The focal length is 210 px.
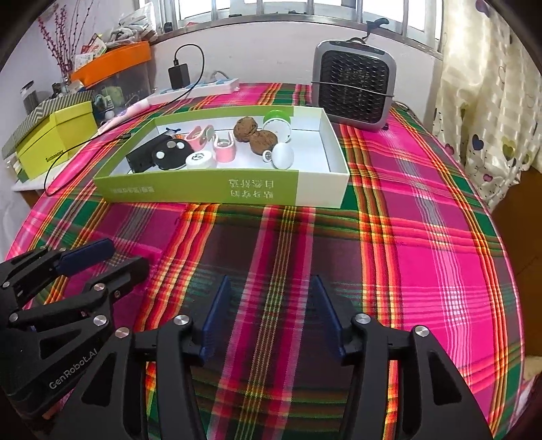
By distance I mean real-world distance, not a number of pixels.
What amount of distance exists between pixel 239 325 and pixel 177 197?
11.6 centimetres

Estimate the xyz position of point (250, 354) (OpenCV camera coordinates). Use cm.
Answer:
(-1.0, 7.1, 10.0)

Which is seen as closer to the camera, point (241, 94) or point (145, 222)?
point (145, 222)

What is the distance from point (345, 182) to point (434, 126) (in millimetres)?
605

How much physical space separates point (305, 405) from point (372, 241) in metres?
0.121

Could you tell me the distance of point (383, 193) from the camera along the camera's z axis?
177 mm

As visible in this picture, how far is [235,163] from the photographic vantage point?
0.206 meters

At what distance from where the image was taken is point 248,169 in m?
0.141

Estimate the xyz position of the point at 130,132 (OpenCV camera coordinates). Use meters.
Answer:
(-0.269, -0.184, 0.307)

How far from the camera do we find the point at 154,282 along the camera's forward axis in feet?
0.416

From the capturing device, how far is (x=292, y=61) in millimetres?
450

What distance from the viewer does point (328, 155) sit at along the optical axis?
0.666ft

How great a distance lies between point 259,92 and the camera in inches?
15.47

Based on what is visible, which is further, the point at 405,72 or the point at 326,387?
the point at 405,72

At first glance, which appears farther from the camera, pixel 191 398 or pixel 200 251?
pixel 200 251

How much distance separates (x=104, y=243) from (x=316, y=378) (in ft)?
0.579

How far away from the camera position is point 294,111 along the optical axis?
0.233 m

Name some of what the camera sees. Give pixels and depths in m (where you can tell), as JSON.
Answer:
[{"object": "yellow box", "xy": [58, 142]}, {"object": "heater", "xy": [354, 88], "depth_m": 0.218}]
